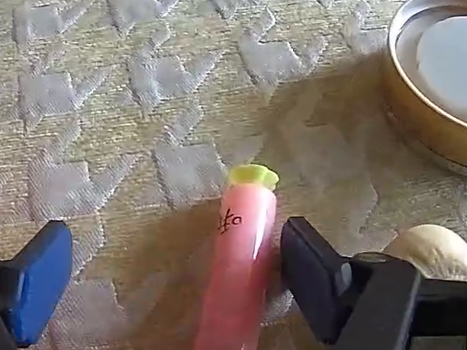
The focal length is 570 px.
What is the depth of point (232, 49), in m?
0.223
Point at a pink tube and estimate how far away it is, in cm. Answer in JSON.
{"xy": [230, 316], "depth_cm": 13.8}
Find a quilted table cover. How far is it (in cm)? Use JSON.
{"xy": [78, 16], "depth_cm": 24.5}
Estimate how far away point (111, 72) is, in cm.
22.0
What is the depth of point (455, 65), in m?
0.180
